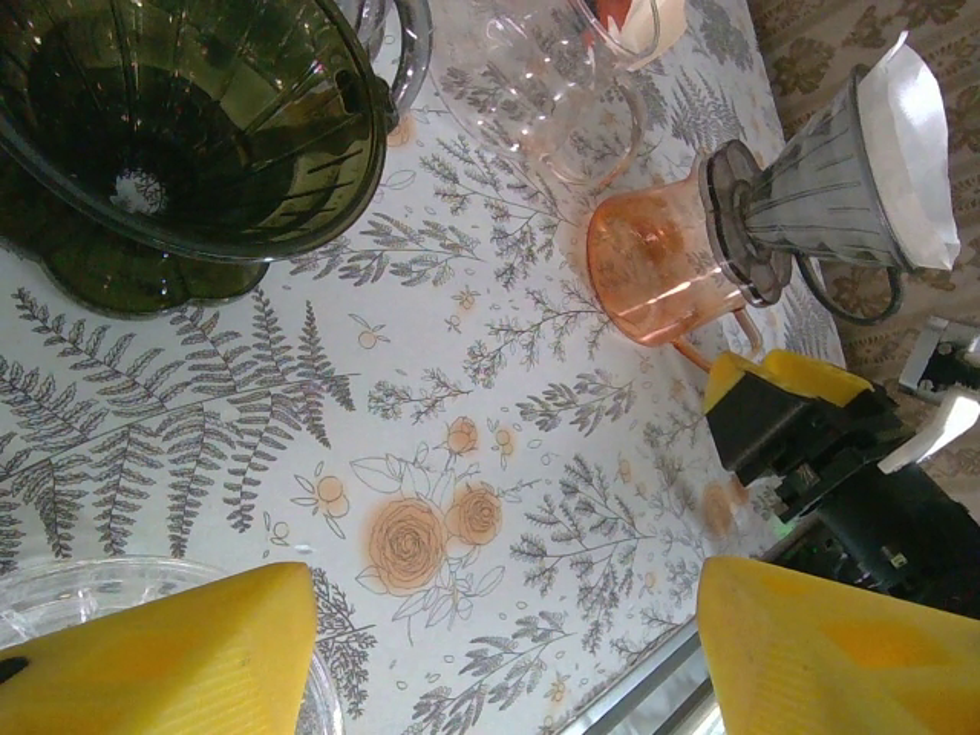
<question>To push the filter at pixel (913,147) toward the green dripper at pixel (169,138), should I put my hand on the left or right side of the filter at pixel (913,147), as seen from the camera?
A: left
B: right</question>
<answer>B: right</answer>
<question>When swapping the green dripper at pixel (169,138) and the grey dripper at pixel (819,187), which object travels toward the right of the frame: the grey dripper at pixel (819,187) or the green dripper at pixel (169,138)?
A: the grey dripper
B: the green dripper</question>
<answer>B: the green dripper</answer>
<question>If the wrist camera were remounted upside down, on which side of the filter at pixel (913,147) would the gripper show up in its photos, right or left?
A: left
B: right</question>
<answer>B: right</answer>
<question>To slide the grey dripper at pixel (819,187) to the horizontal centre of the photo, which way should it move, right or left?
A: left
B: right</question>
<answer>A: left</answer>
